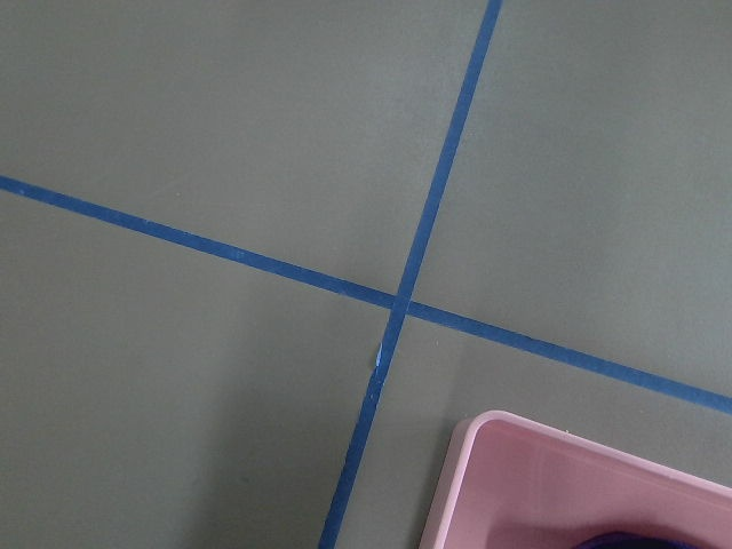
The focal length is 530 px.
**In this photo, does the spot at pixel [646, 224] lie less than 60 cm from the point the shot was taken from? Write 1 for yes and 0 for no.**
1

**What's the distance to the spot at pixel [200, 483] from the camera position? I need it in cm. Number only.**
34.7

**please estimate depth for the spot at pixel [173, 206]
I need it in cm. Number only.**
38.3

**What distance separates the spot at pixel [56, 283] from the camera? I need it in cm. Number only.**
37.5

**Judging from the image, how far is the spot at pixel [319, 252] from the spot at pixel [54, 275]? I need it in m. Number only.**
0.190

